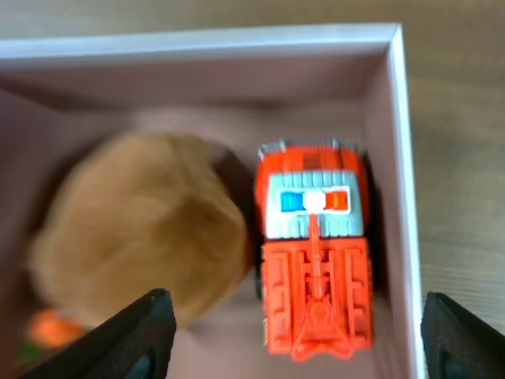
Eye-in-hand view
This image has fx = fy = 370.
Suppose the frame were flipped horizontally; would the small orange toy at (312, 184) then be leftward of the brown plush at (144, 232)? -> Yes
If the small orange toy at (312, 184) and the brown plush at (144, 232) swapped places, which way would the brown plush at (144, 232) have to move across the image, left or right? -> Right
